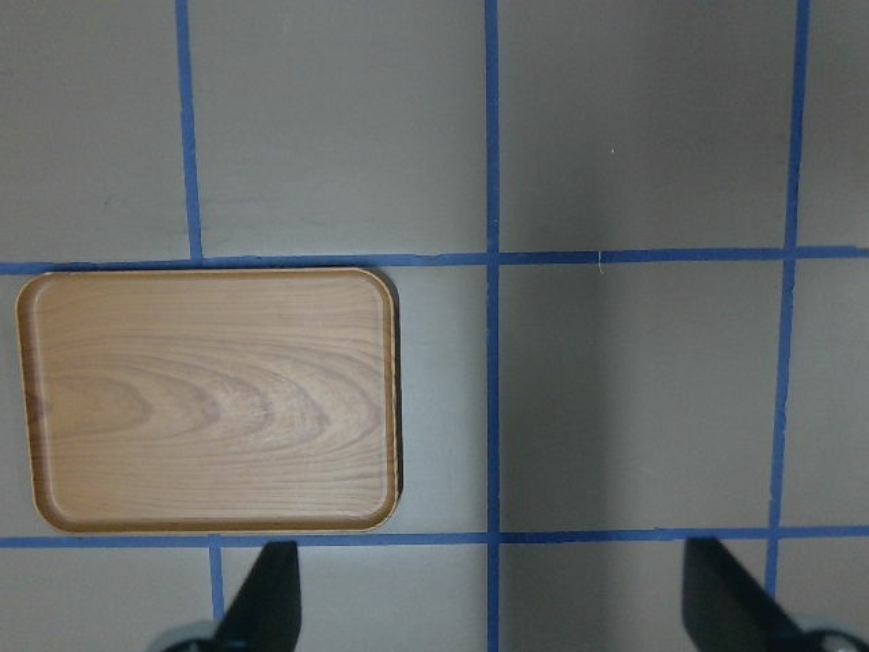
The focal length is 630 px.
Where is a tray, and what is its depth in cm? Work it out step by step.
Location: (212, 402)
Opposite edges: (25, 405), (399, 399)
Apparent size = √((399 - 25)² + (405 - 399)²) = 374 px
True size ≈ 31.6 cm
Distance = focal length · true size / apparent size = 630 · 31.6 / 374 = 53.2 cm
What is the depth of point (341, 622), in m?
0.55
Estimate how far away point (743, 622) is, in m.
0.12
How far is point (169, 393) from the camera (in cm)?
52.7
